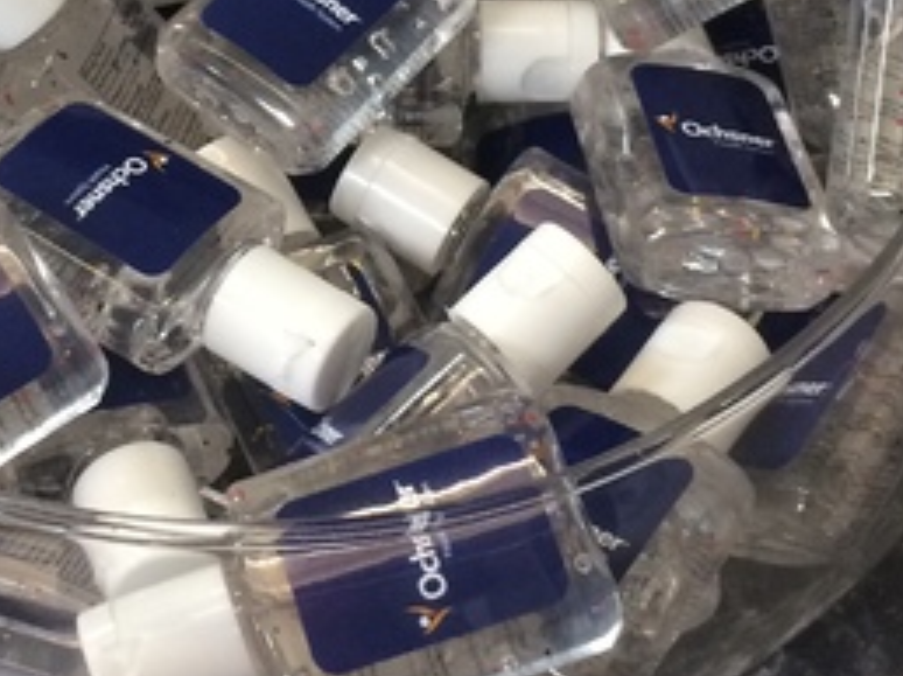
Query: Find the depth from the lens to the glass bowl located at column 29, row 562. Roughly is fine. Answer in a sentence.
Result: The depth at the glass bowl located at column 29, row 562 is 17in.
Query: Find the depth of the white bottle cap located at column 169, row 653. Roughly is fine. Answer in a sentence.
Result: The depth at the white bottle cap located at column 169, row 653 is 17in.
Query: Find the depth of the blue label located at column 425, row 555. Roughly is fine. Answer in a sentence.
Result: The depth at the blue label located at column 425, row 555 is 16in.
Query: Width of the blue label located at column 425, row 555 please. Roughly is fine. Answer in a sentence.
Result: A grasp on the blue label located at column 425, row 555 requires a jaw opening of about 1in.
